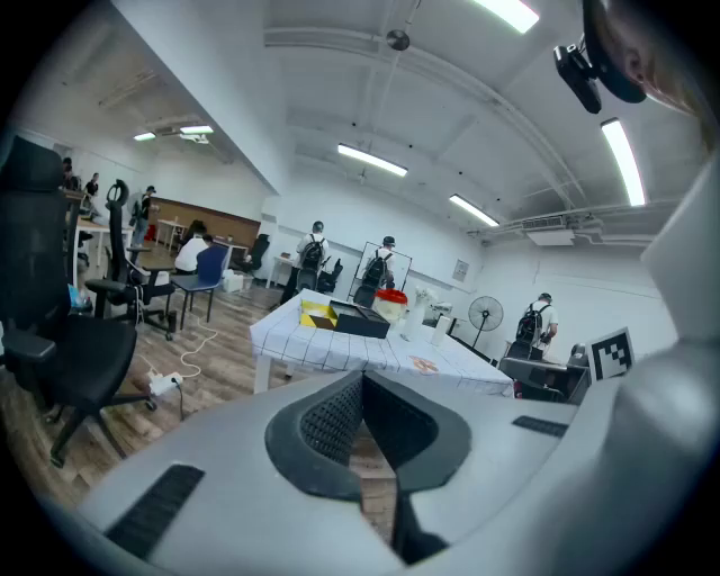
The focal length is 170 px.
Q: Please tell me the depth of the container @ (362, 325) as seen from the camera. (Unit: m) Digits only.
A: 0.72
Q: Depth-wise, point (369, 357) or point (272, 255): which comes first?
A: point (369, 357)
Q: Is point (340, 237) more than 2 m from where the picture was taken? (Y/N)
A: Y
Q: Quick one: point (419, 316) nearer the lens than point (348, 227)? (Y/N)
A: Y
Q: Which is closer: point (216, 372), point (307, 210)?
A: point (216, 372)
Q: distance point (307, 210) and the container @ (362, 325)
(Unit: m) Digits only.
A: 3.82
